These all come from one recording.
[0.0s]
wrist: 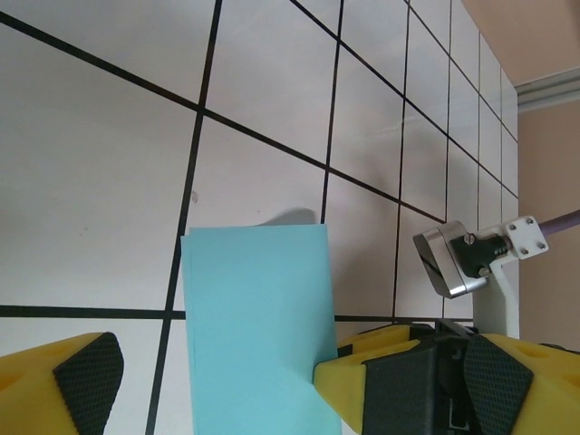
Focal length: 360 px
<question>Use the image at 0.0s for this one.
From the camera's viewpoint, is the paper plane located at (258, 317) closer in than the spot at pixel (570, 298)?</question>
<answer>Yep</answer>
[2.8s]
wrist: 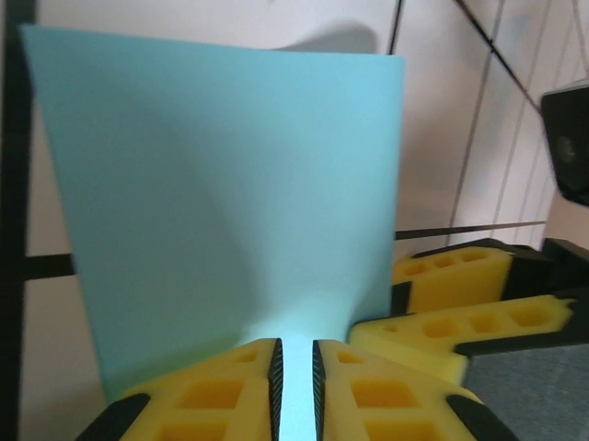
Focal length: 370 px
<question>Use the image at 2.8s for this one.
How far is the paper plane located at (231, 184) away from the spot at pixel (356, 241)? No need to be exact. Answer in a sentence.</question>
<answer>The spot at pixel (356, 241) lies at a distance from the paper plane located at (231, 184) of about 5 cm.</answer>
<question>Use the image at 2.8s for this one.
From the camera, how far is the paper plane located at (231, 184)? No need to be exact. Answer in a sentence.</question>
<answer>The camera sees the paper plane located at (231, 184) at a depth of 8 cm.</answer>
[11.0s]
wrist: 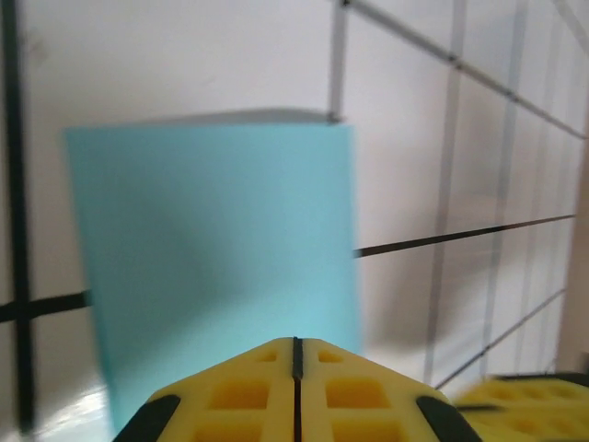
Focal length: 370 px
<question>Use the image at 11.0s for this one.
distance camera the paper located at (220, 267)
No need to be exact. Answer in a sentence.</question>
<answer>Judging by eye, the paper located at (220, 267) is 11 cm from the camera.</answer>
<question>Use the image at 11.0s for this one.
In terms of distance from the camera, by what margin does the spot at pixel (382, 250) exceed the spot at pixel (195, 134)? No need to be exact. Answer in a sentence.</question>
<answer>The depth of the spot at pixel (382, 250) exceeds that of the spot at pixel (195, 134) by 7 cm.</answer>
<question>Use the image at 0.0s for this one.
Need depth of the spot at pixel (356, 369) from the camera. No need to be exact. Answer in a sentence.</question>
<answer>From where the picture was taken, the spot at pixel (356, 369) is about 18 cm away.</answer>
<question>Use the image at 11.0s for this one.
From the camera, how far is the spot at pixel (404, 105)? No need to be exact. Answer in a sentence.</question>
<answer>The camera is separated from the spot at pixel (404, 105) by 17 cm.</answer>
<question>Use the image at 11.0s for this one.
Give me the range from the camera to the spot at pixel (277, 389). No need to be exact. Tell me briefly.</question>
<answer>The spot at pixel (277, 389) sits 7 cm from the camera.</answer>
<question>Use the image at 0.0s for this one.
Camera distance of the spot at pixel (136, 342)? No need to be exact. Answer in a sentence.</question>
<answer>The range from the camera to the spot at pixel (136, 342) is 15 cm.</answer>
